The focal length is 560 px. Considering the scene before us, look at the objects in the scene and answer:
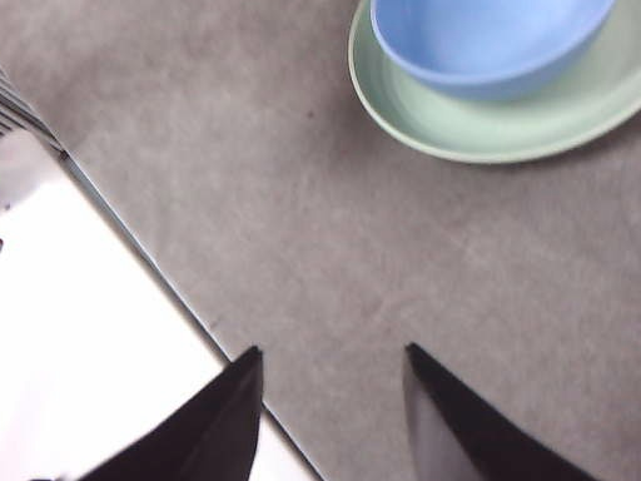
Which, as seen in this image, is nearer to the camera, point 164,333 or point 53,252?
point 164,333

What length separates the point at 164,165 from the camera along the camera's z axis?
0.431 m

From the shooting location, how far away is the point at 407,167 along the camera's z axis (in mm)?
354

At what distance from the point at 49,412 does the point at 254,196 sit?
7.89 inches

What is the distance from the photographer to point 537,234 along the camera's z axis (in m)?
0.306

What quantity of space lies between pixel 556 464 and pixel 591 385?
0.726 ft

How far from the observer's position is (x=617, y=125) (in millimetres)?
312

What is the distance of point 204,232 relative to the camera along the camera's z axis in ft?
1.293

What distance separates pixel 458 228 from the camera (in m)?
0.326

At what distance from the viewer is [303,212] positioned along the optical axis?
0.370 m

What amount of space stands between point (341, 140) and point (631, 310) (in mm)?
201

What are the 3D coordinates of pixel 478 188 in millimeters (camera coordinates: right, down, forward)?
(93, -31, 330)

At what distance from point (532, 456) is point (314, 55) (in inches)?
14.86

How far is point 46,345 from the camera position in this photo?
410 mm

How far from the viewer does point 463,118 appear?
0.348 metres

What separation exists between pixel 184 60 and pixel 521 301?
1.079 feet

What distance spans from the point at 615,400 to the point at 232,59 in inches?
13.83

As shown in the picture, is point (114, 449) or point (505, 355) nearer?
point (505, 355)

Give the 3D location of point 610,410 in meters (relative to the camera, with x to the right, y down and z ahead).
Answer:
(0.136, 0.079, 0.265)

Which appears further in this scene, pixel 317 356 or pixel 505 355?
pixel 317 356

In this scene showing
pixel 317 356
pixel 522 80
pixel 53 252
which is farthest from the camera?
pixel 53 252

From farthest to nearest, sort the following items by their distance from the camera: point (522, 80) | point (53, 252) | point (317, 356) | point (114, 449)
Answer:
point (53, 252) > point (114, 449) > point (317, 356) > point (522, 80)

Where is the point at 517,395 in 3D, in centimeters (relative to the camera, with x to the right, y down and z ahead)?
(9.8, 7.7, 28.2)
